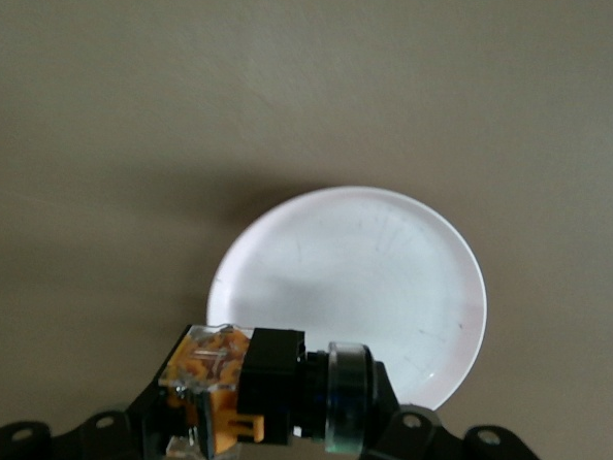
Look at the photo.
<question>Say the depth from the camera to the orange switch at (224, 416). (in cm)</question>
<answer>11.6 centimeters</answer>
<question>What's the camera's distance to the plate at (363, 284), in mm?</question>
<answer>276 millimeters</answer>
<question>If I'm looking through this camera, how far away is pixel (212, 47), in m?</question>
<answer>0.238 meters</answer>
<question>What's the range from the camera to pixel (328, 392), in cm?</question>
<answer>12.0 centimeters</answer>
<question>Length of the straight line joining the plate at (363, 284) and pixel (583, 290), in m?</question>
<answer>0.161 meters</answer>
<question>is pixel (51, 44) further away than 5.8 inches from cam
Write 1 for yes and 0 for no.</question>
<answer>1</answer>
